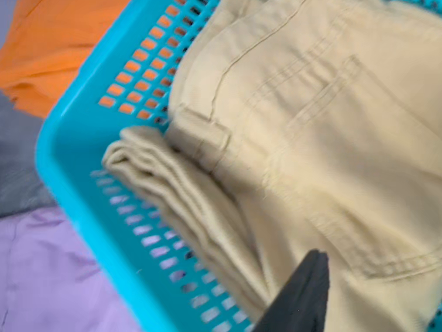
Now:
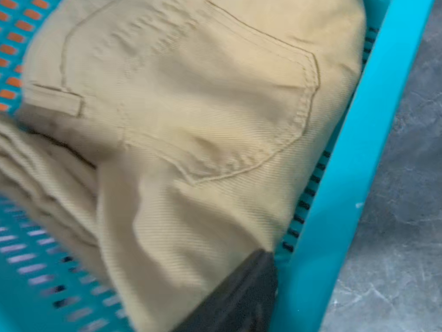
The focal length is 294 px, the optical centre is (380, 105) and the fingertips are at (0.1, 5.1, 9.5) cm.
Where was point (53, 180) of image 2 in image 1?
[220, 228]
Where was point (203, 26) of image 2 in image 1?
[349, 86]
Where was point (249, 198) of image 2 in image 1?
[413, 308]
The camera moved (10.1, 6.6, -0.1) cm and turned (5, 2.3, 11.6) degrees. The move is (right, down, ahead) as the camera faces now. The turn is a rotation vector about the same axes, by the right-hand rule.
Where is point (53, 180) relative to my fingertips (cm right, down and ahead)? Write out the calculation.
Same point in image 1: (220, 228)
Lens distortion: small
With the camera's turn undone = (220, 228) rotated by (-5, -2.3, -11.6) degrees = (229, 296)
Parallax in x = 229 − 53 = 176 px
Pixels from centre = 229 − 380 = -151 px
Depth = (focal length × move right − pixels from centre × move ahead) / parallax = (294 × 10.1 − (-151) × (-0.1)) / 176 = (2969.4 − 15.1) / 176 = 2954.3 / 176 = 16.8 cm
Right of the camera ≈ -18.8 cm
Down from the camera ≈ 4.1 cm
Offset = (right, down, depth) − fingertips = (-18.8, 4.1, 16.8) − (0.1, 5.1, 9.5) = (-18.9, -1.0, 7.3) cm
Between the fingers? no
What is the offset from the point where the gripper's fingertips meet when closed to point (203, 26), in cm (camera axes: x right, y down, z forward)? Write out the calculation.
Same point in image 1: (349, 86)
Lens distortion: small
With the camera's turn undone = (349, 86) rotated by (-5, -2.3, -11.6) degrees = (337, 119)
Parallax in x = 337 − 203 = 134 px
Pixels from centre = 337 − 380 = -43 px
Depth = (focal length × move right − pixels from centre × move ahead) / parallax = (294 × 10.1 − (-43) × (-0.1)) / 134 = (2969.4 − 4.3) / 134 = 2965.1 / 134 = 22.1 cm
Right of the camera ≈ -13.3 cm
Down from the camera ≈ -5.5 cm
Offset = (right, down, depth) − fingertips = (-13.3, -5.5, 22.1) − (0.1, 5.1, 9.5) = (-13.4, -10.6, 12.6) cm
Between the fingers? no
